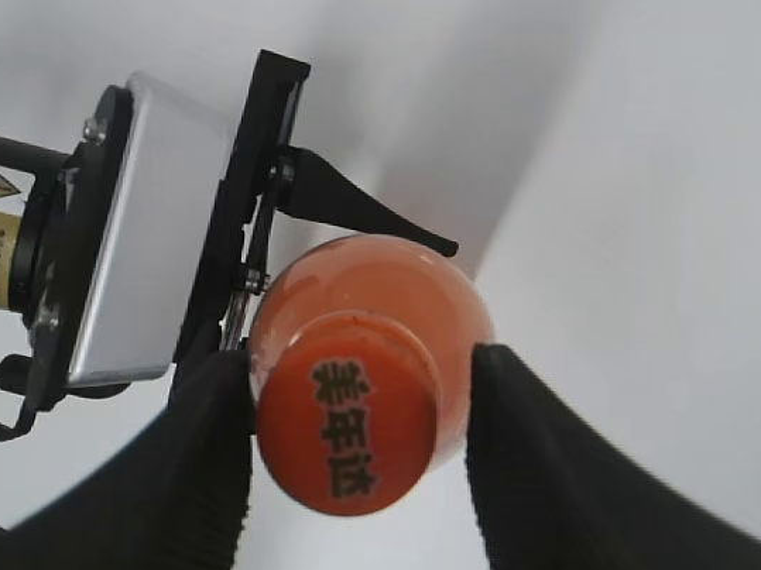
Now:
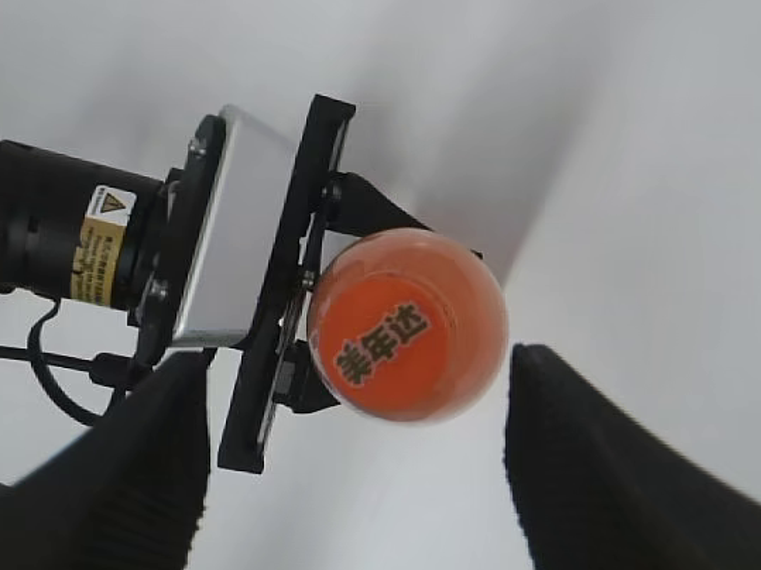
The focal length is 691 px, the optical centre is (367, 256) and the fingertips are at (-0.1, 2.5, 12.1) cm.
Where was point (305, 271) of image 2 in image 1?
[249, 271]
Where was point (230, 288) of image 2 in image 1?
[143, 316]
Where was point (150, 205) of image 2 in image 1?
[51, 190]
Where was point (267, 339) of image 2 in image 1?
[206, 345]
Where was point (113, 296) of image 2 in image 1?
[11, 300]
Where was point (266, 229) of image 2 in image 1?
[190, 235]
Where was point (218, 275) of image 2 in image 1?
[126, 301]
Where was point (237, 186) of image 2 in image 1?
[149, 185]
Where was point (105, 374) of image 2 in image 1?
[17, 380]
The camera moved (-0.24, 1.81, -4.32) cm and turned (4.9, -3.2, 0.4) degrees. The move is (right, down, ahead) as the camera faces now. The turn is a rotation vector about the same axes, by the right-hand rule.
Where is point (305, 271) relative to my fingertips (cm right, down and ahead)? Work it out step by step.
Same point in image 1: (249, 271)
Lens distortion: small
With the camera's turn undone = (249, 271) rotated by (-4.9, 3.2, -0.4) degrees = (288, 331)
Shift in y = 331 - 271 = 60 px
Pixels from centre = 331 - 256 = 75 px
Depth = (focal length · move down - pixels from centre · move ahead) / shift = (691 · 1.81 - 75 · (-4.32)) / 60 = (1250.71 - (-324)) / 60 = 1574.71 / 60 = 26.2 cm
Right of the camera = (x - centre x) · depth / focal length = (305 - 367) · 26.2 / 691 = -2.4 cm
Down from the camera = (y - centre y) · depth / focal length = (271 - 256) · 26.2 / 691 = 0.6 cm
From the fingertips = (right, down, depth) - fingertips = (-2.4, 0.6, 26.2) - (-0.1, 2.5, 12.1) = (-2.3, -1.9, 14.1) cm
Between the fingers? no
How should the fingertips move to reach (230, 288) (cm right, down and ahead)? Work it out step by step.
Same point in image 1: (143, 316)
Lens distortion: small
With the camera's turn undone = (143, 316) rotated by (-4.9, 3.2, -0.4) degrees = (183, 376)
Shift in y = 376 - 288 = 88 px
Pixels from centre = 376 - 256 = 120 px
Depth = (focal length · move down - pixels from centre · move ahead) / shift = (691 · 1.81 - 120 · (-4.32)) / 88 = (1250.71 - (-518.4)) / 88 = 1769.11 / 88 = 20.1 cm
Right of the camera = (x - centre x) · depth / focal length = (230 - 367) · 20.1 / 691 = -4.0 cm
Down from the camera = (y - centre y) · depth / focal length = (288 - 256) · 20.1 / 691 = 0.9 cm
From the fingertips = (right, down, depth) - fingertips = (-4.0, 0.9, 20.1) - (-0.1, 2.5, 12.1) = (-3.9, -1.6, 8.0) cm
Between the fingers? no
